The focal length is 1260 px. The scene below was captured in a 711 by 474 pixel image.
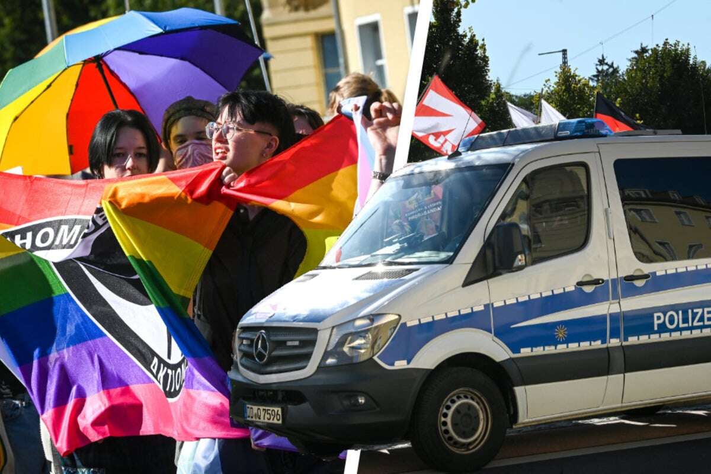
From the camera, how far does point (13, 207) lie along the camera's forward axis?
6.37m

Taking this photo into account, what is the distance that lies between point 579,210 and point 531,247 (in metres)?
0.32

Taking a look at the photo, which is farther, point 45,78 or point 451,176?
point 45,78

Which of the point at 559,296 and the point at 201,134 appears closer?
the point at 559,296

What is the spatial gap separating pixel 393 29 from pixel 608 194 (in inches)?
367

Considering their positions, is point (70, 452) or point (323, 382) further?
point (70, 452)

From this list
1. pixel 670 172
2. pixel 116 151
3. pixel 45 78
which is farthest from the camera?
pixel 45 78

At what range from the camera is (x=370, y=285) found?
536 cm

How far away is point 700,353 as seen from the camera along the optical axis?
5012 millimetres

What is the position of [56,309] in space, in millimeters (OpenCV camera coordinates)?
(-1508, 366, 6371)

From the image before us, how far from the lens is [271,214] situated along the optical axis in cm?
568

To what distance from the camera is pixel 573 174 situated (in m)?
5.41

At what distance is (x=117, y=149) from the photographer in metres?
6.63

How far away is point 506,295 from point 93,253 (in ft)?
7.14

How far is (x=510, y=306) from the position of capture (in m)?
5.06

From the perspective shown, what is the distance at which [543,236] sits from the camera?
17.6 ft

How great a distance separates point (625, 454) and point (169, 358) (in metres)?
2.43

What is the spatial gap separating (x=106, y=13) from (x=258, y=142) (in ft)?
122

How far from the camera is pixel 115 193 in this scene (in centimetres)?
601

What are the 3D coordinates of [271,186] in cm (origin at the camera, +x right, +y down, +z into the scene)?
(-38, -23, 569)

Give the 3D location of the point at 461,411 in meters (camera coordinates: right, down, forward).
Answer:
(0.42, 0.69, 5.00)

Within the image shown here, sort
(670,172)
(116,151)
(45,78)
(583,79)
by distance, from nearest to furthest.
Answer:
(583,79), (670,172), (116,151), (45,78)

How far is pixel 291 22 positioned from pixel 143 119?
24952 millimetres
